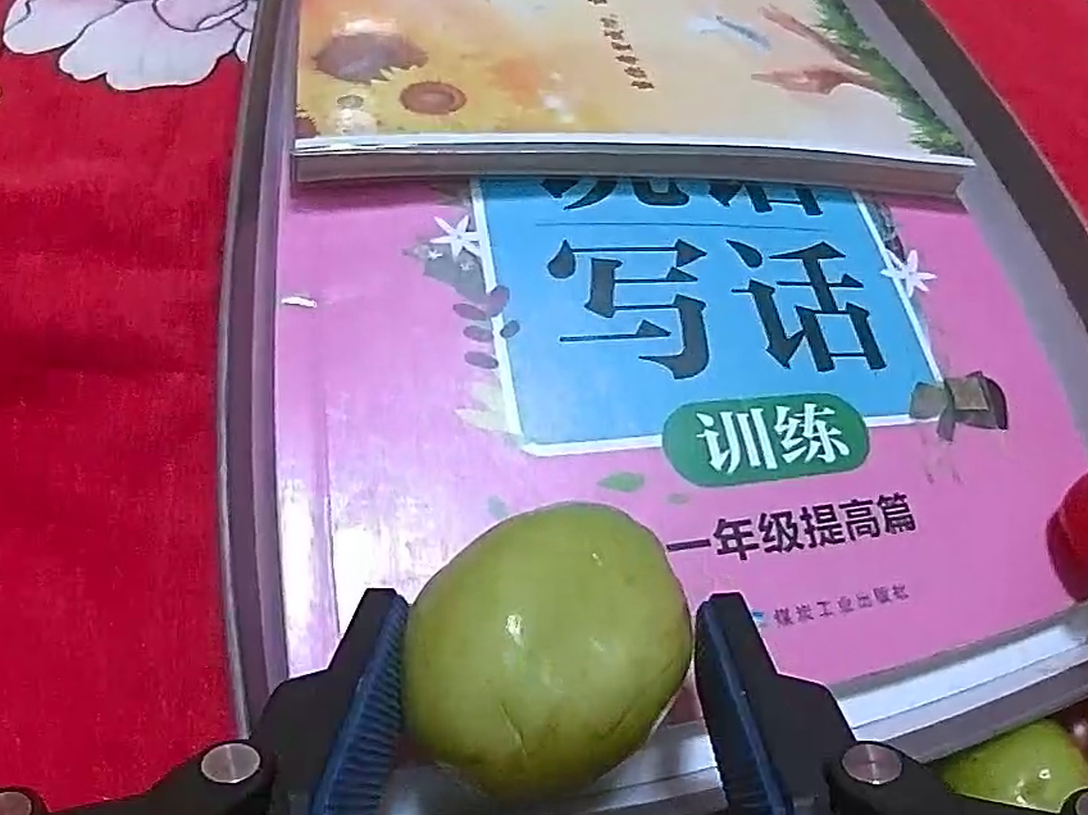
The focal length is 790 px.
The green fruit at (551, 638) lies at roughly 10 centimeters from the camera.
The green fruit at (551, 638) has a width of 4 centimeters.
